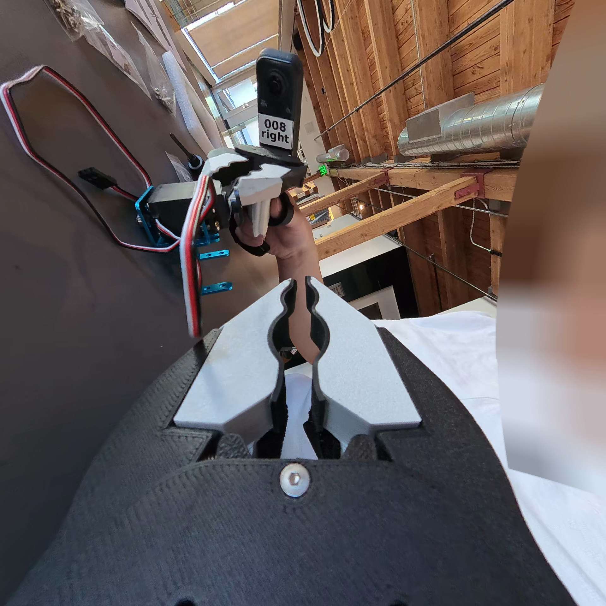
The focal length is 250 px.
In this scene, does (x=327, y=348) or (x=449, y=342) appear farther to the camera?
(x=449, y=342)

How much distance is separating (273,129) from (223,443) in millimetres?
313

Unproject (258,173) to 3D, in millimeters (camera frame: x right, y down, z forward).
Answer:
(-37, -110, 215)

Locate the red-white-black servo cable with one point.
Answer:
(190, 262)

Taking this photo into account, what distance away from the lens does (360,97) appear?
4.719 meters

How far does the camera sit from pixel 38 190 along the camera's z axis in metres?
0.095

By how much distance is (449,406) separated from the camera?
0.068 meters

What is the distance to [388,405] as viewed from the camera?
0.068m

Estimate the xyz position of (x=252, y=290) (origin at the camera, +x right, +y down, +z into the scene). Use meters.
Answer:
(-0.064, -0.016, 0.323)

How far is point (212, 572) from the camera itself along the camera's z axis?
0.040 m

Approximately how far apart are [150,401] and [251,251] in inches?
10.45

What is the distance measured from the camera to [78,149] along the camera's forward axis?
12.3 centimetres

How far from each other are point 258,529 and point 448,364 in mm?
275

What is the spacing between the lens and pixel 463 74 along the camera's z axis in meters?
2.820

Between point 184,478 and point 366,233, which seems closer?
point 184,478

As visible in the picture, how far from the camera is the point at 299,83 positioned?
243 mm

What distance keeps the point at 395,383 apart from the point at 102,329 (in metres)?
0.108

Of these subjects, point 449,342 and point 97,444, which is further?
point 449,342
